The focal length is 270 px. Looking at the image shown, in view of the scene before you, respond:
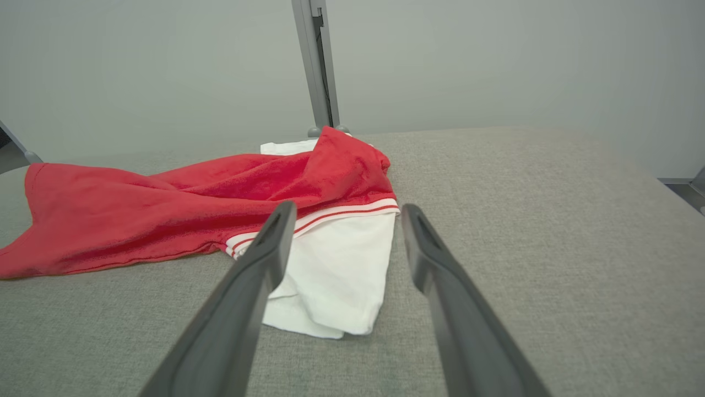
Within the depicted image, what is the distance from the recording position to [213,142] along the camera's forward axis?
2.451 feet

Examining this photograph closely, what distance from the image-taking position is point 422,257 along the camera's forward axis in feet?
0.27

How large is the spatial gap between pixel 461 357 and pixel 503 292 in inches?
6.26

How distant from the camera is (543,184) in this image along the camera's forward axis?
10.87 inches

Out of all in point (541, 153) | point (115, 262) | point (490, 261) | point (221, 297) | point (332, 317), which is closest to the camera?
point (221, 297)

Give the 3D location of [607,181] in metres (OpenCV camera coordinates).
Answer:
(0.273, -0.015, 0.276)

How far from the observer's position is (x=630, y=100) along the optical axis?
577 mm

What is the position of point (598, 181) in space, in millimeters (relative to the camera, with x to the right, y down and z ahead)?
(263, -15, 276)

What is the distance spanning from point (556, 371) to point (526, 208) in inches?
5.60

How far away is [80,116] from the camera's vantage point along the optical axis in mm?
726

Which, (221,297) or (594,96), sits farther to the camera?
(594,96)

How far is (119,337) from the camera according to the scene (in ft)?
0.62

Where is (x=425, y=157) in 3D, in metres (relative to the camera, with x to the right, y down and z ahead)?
(0.092, -0.047, 0.334)

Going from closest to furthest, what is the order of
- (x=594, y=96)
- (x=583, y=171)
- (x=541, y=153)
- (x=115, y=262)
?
(x=115, y=262)
(x=583, y=171)
(x=541, y=153)
(x=594, y=96)

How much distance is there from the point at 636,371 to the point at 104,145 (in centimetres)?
114.0

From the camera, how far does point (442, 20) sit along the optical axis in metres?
0.53

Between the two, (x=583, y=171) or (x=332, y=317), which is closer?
(x=332, y=317)

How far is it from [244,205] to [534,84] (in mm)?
664

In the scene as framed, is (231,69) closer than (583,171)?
No

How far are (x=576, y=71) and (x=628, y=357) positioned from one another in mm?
632

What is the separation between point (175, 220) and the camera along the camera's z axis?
0.23m

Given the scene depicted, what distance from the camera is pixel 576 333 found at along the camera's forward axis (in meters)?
0.17

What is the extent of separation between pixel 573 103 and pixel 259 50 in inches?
28.58
